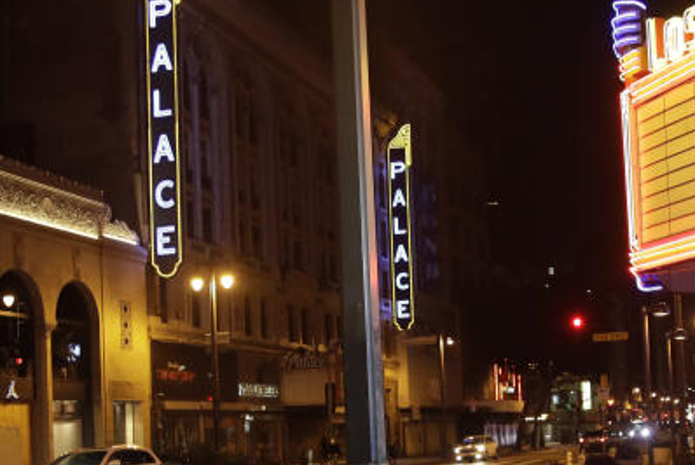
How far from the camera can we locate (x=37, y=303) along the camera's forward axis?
134ft

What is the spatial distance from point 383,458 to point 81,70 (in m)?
42.4

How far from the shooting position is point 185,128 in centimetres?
5116

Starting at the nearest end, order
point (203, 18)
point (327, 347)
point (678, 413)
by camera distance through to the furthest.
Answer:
point (678, 413)
point (203, 18)
point (327, 347)

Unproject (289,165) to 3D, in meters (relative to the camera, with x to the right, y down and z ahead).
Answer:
(-2.96, -3.39, 62.71)

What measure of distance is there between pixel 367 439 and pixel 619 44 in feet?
27.6

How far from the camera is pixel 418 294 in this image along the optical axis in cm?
7513

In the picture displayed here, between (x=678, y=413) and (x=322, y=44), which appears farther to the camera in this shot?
(x=322, y=44)

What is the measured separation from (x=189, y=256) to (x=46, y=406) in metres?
11.8

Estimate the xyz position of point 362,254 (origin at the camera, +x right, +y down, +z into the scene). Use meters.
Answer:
(0.11, 0.17, 8.83)

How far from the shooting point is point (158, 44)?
4426cm

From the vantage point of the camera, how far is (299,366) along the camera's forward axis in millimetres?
56048

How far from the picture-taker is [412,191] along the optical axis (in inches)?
2978

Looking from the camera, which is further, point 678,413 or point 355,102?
point 678,413

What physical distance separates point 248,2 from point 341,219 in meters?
49.6

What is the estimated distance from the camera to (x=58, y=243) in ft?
138

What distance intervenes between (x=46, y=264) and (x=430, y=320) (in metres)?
40.7

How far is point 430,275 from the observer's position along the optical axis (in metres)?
76.1

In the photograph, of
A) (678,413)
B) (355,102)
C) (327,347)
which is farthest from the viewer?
(327,347)

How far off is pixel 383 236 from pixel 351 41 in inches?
2355

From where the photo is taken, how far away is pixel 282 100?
6257 cm

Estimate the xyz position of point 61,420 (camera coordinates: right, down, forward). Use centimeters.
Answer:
(-999, 663, 4221)
